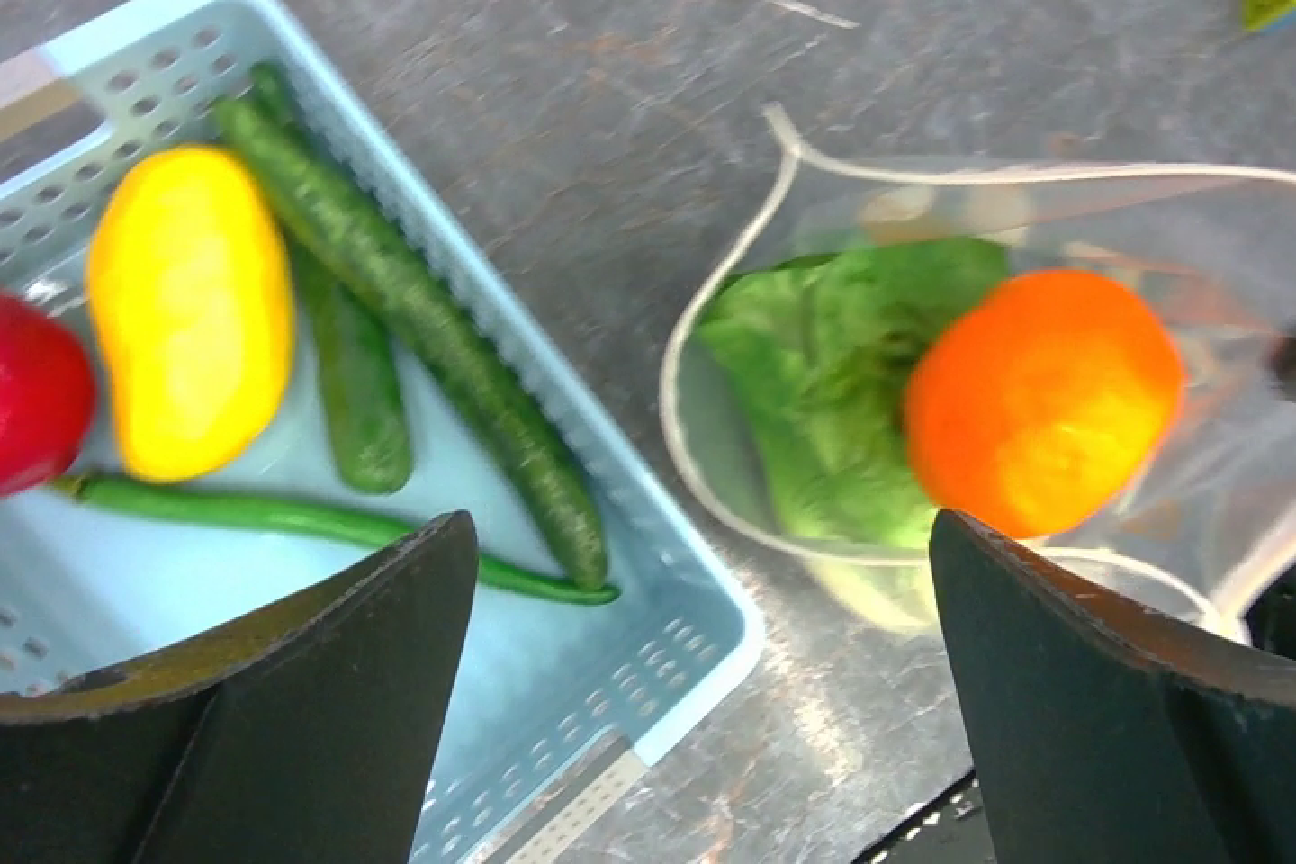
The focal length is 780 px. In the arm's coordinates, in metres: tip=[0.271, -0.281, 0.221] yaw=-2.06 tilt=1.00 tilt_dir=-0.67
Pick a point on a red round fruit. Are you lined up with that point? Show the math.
Red round fruit: pixel (15, 368)
Spot straight below the gripper: (591, 520)
Gap right in the image ≈ -0.188 m
Gap up in the image ≈ 0.051 m
Image right, in the arm's axes = (cos(yaw), sin(yaw)) = (cos(-2.06), sin(-2.06)) = (-0.470, -0.883)
Image up, in the arm's axes = (-sin(yaw), cos(yaw)) = (0.883, -0.470)
Move = gap right · image right + gap up · image up = -0.188 · (-0.470, -0.883) + 0.051 · (0.883, -0.470) = (0.133, 0.142) m
Goal = tip + move = (0.271, -0.281) + (0.133, 0.142) = (0.404, -0.139) m
Length of the move = √(0.133² + 0.142²) = 0.195 m
Lined up (within 0.02 m)? 0.195 ≥ 0.02, so no
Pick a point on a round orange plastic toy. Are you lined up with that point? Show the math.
Round orange plastic toy: pixel (1043, 395)
Spot straight below the gripper: (591, 520)
Gap right in the image ≈ 0.089 m
Gap up in the image ≈ 0.031 m
Image right, in the arm's axes = (cos(yaw), sin(yaw)) = (cos(-2.06), sin(-2.06)) = (-0.470, -0.883)
Image up, in the arm's axes = (-sin(yaw), cos(yaw)) = (0.883, -0.470)
Move = gap right · image right + gap up · image up = 0.089 · (-0.470, -0.883) + 0.031 · (0.883, -0.470) = (-0.014, -0.093) m
Goal = tip + move = (0.271, -0.281) + (-0.014, -0.093) = (0.257, -0.374) m
Length of the move = √((-0.014)² + (-0.093)²) = 0.094 m
Lined up (within 0.02 m)? 0.094 ≥ 0.02, so no
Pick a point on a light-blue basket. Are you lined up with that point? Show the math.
Light-blue basket: pixel (80, 585)
Spot straight below the gripper: (591, 520)
Gap right in the image ≈ -0.193 m
Gap up in the image ≈ -0.023 m
Image right, in the arm's axes = (cos(yaw), sin(yaw)) = (cos(-2.06), sin(-2.06)) = (-0.470, -0.883)
Image up, in the arm's axes = (-sin(yaw), cos(yaw)) = (0.883, -0.470)
Move = gap right · image right + gap up · image up = -0.193 · (-0.470, -0.883) + (-0.023) · (0.883, -0.470) = (0.070, 0.181) m
Goal = tip + move = (0.271, -0.281) + (0.070, 0.181) = (0.341, -0.100) m
Length of the move = √(0.070² + 0.181²) = 0.194 m
Lined up (within 0.02 m)? 0.194 ≥ 0.02, so no
